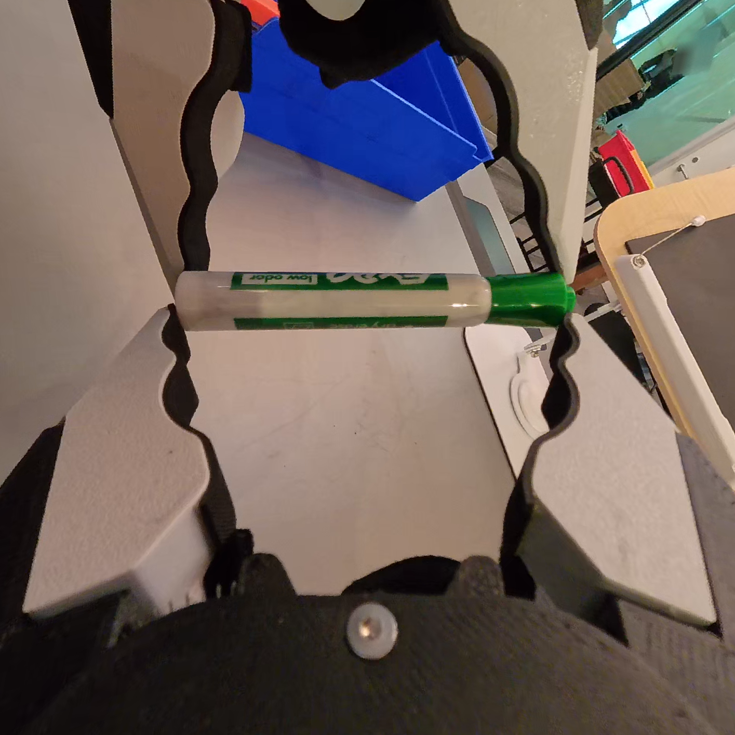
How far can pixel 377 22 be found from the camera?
11.7 cm

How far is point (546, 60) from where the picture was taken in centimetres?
9.5

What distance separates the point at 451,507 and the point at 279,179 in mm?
319

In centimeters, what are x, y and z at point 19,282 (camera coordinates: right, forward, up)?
(-17.2, 20.6, 4.3)

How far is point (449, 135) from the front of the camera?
0.394 metres

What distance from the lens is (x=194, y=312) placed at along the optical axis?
0.120m

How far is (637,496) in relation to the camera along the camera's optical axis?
0.235 ft

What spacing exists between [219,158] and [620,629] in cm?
16.6

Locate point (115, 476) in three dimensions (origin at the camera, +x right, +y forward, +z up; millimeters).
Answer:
(-44, 74, -18)

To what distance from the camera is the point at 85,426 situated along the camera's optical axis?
83 mm

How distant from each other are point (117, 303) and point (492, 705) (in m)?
0.253

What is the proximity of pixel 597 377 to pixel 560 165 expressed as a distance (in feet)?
0.187

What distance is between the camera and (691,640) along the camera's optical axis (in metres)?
0.055

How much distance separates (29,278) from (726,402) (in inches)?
19.80

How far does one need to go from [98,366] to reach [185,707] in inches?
8.38

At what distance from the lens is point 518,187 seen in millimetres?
3180

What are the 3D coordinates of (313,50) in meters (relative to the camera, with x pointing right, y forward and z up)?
(-0.018, 0.129, 0.104)

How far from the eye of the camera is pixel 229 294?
0.392ft
